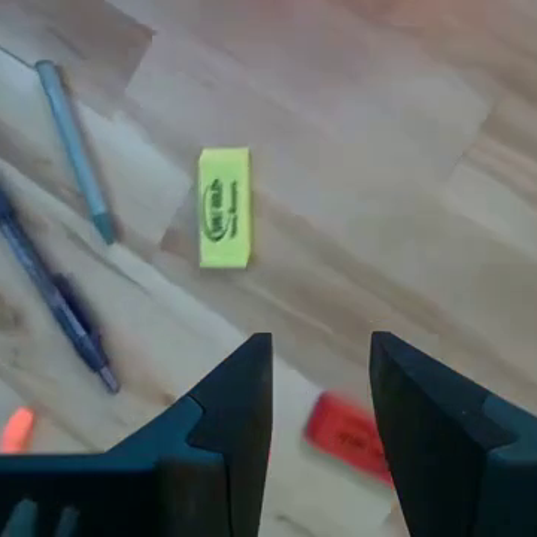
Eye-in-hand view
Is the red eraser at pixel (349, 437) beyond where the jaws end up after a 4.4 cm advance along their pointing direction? Yes
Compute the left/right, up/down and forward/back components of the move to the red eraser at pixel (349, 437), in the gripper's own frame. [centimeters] Right: 1.7 cm, then down: 7.5 cm, then forward: 6.2 cm
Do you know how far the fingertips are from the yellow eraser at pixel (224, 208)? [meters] Approx. 0.106 m
